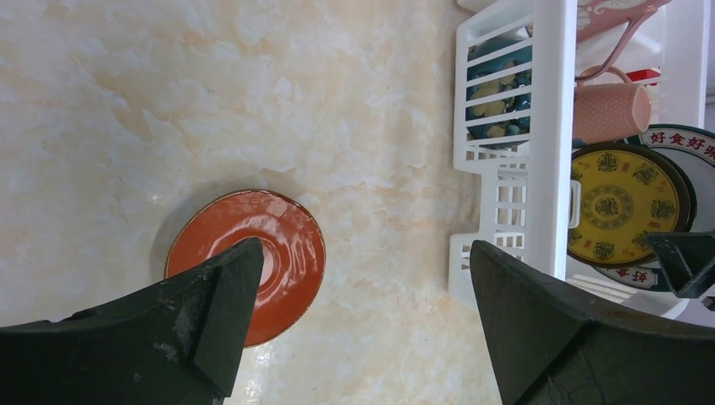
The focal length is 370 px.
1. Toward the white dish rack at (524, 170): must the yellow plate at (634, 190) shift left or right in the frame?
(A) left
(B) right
A
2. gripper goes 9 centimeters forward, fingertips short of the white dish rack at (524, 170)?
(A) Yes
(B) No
A
